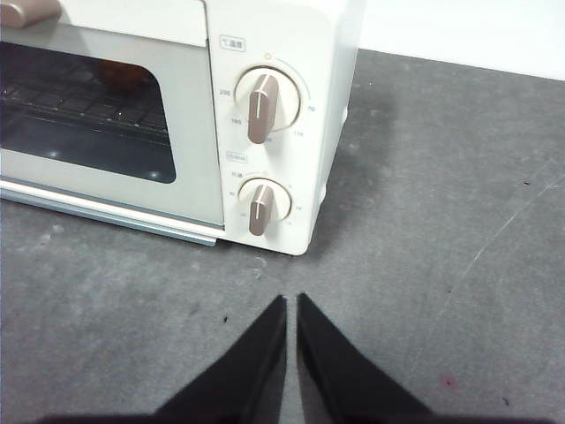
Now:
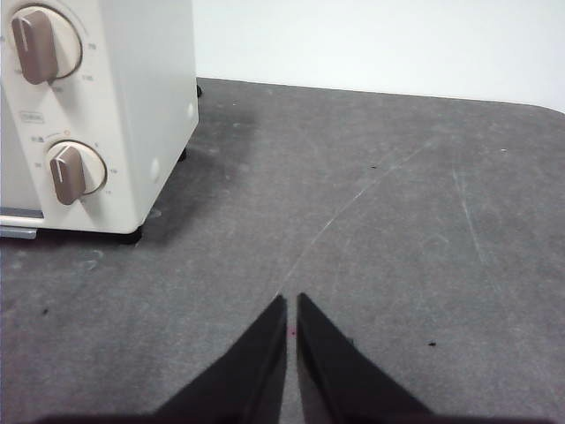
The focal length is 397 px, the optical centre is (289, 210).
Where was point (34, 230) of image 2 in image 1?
[214, 239]
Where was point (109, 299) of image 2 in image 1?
hidden
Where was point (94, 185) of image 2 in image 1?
[278, 216]
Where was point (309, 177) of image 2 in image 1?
[455, 190]
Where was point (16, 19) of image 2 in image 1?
[255, 92]
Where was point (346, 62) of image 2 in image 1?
[499, 38]
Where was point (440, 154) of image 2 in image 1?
out of view
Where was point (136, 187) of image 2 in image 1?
[312, 220]
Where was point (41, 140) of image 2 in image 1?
[240, 175]
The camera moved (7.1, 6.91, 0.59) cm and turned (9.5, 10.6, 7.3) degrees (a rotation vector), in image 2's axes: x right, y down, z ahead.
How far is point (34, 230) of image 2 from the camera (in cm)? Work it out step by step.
Match in image 1: (214, 239)
Lens distortion: small
Without the rotation = (214, 239) rotated by (-9.5, -10.6, -7.3) degrees = (140, 325)
Disparity in x = 140 − 34 = 106 px
Pixels from centre = 140 − 289 = -149 px
Depth = (focal length × move right − pixels from centre × move ahead) ÷ disparity = (397 × 7.1 − (-149) × 0.59) ÷ 106 = (2818.7 − (-87.91)) ÷ 106 = 2906.61 ÷ 106 = 27.4 cm
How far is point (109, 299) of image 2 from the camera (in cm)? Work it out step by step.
Match in image 1: hidden, so can't triangulate
Depth by eye ≈ 26.6 cm
